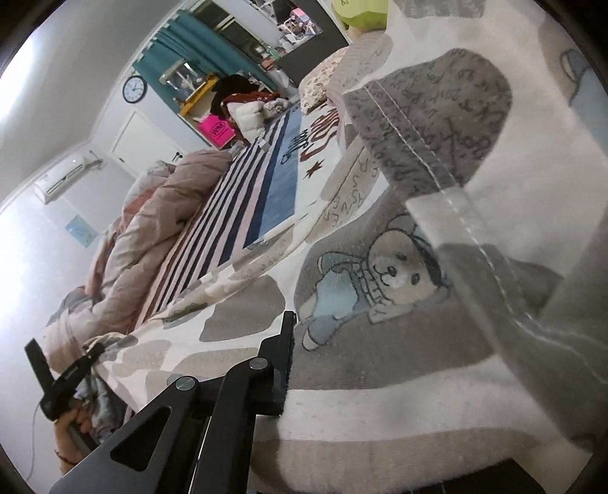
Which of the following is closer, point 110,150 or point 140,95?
point 140,95

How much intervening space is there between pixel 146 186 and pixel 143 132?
2671 mm

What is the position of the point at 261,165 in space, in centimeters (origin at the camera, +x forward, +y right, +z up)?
(58.9, -10.0, 25.1)

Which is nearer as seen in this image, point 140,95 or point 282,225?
point 282,225

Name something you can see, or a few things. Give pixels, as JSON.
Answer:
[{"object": "pants", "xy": [380, 289]}]

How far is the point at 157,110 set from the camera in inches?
88.29

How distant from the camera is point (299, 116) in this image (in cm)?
71.7

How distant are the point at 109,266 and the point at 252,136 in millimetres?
1491

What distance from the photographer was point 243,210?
444mm

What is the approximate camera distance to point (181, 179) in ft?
2.730

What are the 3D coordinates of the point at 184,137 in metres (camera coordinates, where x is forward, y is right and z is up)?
(2.593, -1.553, 1.649)

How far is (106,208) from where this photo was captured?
231.6 centimetres

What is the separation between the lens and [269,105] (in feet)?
5.132

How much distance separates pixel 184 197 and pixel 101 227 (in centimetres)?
244.2

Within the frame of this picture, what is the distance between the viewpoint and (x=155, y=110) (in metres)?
2.237

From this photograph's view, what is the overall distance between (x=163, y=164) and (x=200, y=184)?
267mm

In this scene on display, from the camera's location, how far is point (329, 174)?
27.2 centimetres
